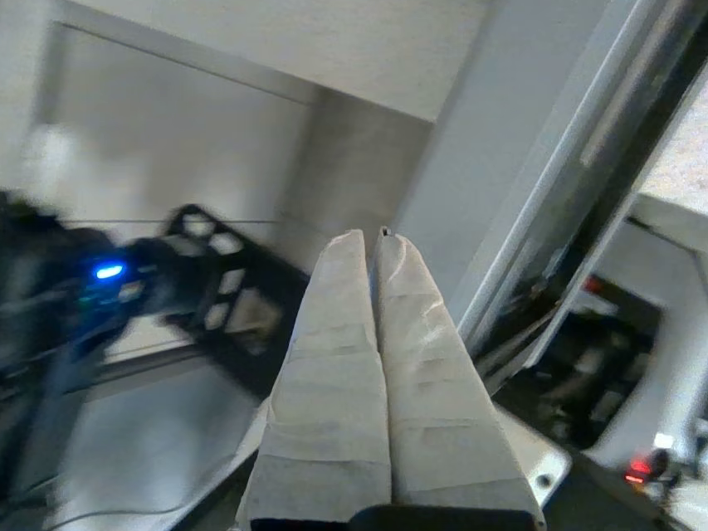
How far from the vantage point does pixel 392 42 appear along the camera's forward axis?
452mm

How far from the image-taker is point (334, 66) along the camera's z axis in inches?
19.01

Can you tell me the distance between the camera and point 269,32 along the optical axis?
51.6 centimetres

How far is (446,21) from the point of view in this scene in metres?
0.428

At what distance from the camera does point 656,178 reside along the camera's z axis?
365 mm
